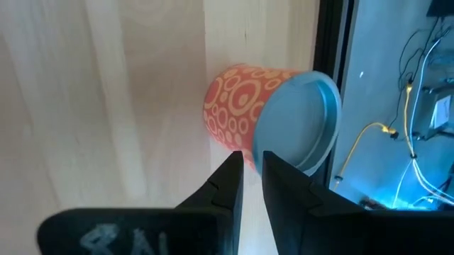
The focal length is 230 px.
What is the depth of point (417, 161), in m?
2.616
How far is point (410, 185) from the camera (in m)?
2.876
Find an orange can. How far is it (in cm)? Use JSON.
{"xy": [252, 129], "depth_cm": 11.0}
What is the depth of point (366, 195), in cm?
233.6
